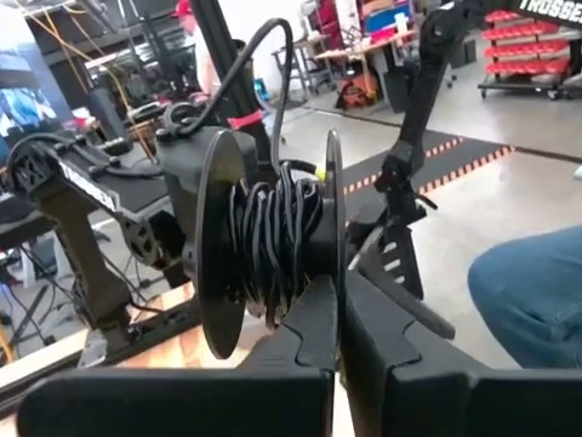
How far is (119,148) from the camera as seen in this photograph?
1319mm

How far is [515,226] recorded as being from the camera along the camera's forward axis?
1.912m

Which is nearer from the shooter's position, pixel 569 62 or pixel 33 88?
pixel 33 88

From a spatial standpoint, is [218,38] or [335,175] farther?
[218,38]

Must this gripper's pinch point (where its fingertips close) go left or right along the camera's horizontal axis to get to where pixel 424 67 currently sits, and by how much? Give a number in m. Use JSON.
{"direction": "right", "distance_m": 0.224}

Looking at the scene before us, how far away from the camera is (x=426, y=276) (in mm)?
1802

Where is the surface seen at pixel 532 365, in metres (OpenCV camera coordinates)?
(0.435, 0.265, 0.684)

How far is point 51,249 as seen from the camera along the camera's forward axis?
2229 millimetres

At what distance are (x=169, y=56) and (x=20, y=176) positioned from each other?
3720 mm

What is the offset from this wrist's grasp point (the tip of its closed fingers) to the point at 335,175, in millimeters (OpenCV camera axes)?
(0, -33, 9)

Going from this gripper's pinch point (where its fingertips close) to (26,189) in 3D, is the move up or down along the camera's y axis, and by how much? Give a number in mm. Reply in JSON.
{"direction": "up", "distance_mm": 54}

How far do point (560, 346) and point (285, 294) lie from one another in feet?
2.350

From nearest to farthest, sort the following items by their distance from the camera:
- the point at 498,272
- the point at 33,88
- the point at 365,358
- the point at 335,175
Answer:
the point at 365,358, the point at 335,175, the point at 498,272, the point at 33,88

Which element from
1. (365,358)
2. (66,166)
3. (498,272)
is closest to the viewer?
(365,358)

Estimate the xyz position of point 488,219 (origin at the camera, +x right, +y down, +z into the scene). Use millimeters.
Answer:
(1048, 3, 2049)

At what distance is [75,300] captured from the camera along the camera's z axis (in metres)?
0.661

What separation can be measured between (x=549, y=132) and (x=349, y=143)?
5.696ft

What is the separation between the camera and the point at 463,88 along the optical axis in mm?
4382

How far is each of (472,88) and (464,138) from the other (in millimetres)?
1581

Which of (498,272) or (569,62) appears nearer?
(498,272)

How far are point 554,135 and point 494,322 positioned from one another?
2.536 meters

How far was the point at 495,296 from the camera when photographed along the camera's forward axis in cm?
66.7

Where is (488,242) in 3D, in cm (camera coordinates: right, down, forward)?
(95.8, 11.5, 187.2)

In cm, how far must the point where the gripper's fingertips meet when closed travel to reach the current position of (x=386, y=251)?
72.8

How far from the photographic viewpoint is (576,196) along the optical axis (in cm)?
195.6

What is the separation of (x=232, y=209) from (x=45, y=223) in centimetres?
104.8

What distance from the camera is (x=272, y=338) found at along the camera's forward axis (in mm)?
67
